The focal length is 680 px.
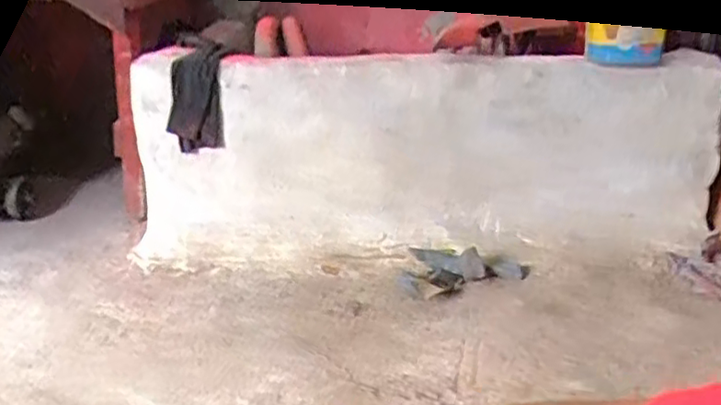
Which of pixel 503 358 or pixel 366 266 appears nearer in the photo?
pixel 503 358

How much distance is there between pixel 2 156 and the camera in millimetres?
1760

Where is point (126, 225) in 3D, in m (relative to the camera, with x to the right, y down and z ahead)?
(-0.630, 0.061, 1.833)

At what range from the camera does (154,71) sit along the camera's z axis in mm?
1459

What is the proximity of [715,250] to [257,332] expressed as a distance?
109.1cm

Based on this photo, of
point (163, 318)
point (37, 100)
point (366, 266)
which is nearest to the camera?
point (163, 318)

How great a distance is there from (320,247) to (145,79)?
536 mm

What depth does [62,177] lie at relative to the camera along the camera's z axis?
1.859 meters

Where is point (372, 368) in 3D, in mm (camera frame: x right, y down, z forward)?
(22, 291, 1192)

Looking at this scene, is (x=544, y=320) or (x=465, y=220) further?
(x=465, y=220)

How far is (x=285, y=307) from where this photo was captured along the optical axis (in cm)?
143.0

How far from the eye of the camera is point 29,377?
1.213m

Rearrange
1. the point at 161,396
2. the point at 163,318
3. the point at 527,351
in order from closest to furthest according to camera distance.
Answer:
the point at 161,396 < the point at 527,351 < the point at 163,318

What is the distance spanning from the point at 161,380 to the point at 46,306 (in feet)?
1.329

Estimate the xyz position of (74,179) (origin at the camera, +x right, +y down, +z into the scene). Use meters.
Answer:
(-0.787, -0.064, 1.870)

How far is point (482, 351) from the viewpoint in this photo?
4.158 feet

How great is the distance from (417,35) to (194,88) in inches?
28.57

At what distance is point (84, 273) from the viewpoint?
5.068ft

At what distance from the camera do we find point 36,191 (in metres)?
1.855

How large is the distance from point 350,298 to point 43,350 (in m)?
0.599

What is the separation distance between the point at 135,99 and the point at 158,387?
0.670 metres

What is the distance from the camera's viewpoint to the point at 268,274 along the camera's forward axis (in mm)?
1545

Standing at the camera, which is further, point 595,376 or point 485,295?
point 485,295
